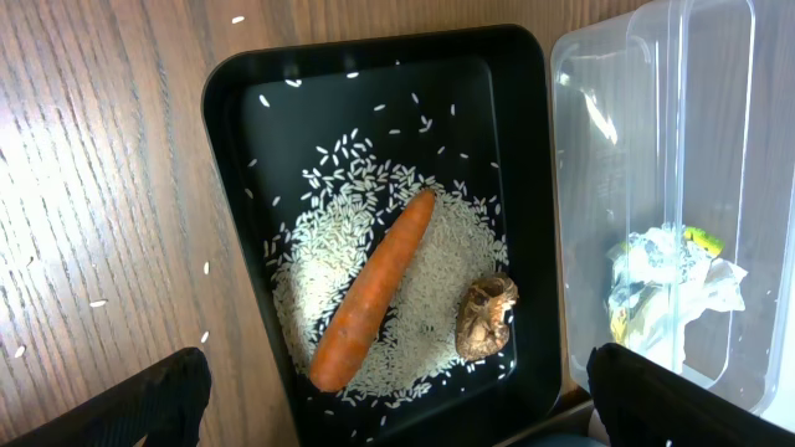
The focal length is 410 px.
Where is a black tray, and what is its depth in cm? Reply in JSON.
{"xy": [473, 68], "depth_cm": 25.8}
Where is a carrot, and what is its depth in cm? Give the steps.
Position in the image: (349, 335)
Edges: (321, 390), (425, 190)
Size in the image = √((425 − 321)² + (390 − 190)²) = 225 px
Real size ≈ 13.5 cm
Depth = focal length × real size ÷ size in the image = 410 × 13.5 ÷ 225 = 24.6 cm
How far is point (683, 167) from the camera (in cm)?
36.3
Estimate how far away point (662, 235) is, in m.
0.322
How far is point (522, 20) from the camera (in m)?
0.266
